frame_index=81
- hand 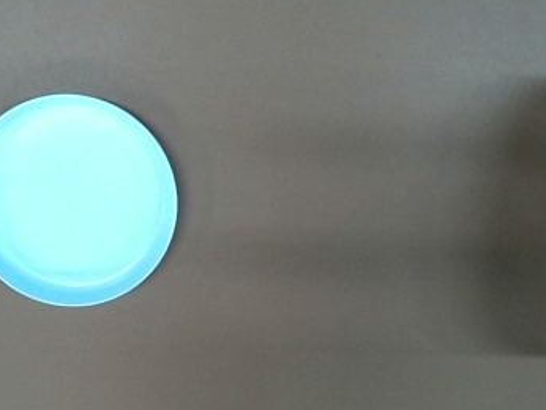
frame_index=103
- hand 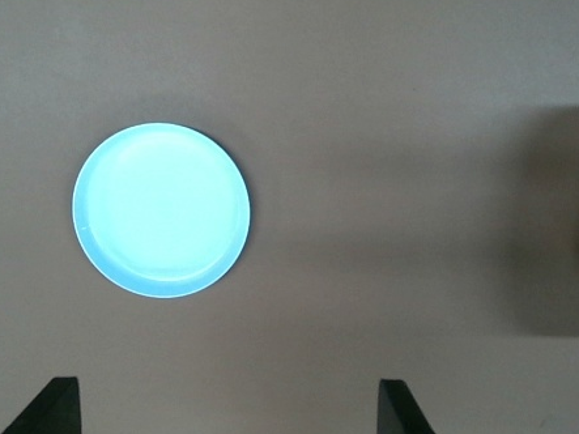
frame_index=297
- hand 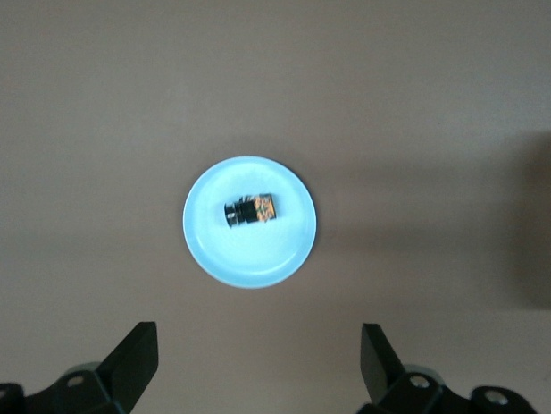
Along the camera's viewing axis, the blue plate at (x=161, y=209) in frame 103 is 53.6 cm out.
